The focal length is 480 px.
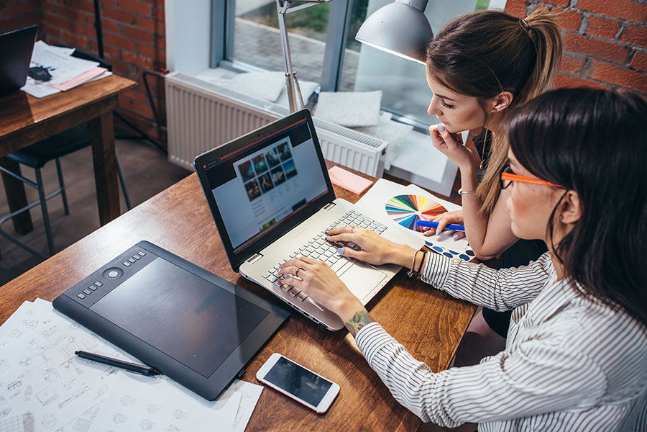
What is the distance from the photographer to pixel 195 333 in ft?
2.89

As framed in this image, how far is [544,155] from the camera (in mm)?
717

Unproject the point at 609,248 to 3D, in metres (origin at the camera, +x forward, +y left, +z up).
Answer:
(0.68, -0.40, -0.05)

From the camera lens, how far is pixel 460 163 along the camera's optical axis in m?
1.33

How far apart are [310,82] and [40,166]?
4.47 feet

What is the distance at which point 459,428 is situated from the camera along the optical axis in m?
1.13

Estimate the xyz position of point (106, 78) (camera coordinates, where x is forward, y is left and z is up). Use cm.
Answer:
(193, 87, 55)

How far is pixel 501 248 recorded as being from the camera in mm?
1201

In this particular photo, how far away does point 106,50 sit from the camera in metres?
2.91

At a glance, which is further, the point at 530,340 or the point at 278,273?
the point at 278,273

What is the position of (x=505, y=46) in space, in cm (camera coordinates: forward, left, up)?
(113, -43, 40)

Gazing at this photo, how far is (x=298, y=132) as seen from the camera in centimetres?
117

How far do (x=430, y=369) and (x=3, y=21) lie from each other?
10.2 ft

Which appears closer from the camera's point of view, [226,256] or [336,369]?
[336,369]

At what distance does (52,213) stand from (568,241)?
243 centimetres

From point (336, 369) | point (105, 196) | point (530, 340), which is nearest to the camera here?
point (530, 340)

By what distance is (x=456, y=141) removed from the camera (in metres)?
1.33

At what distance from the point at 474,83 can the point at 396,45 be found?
8.1 inches

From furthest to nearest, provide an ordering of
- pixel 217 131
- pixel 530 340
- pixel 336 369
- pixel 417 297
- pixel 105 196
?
pixel 217 131 → pixel 105 196 → pixel 417 297 → pixel 336 369 → pixel 530 340

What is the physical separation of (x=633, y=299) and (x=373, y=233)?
1.88ft

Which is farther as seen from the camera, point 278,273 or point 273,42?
point 273,42

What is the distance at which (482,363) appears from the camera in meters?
0.80

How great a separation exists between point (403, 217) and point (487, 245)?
0.77ft
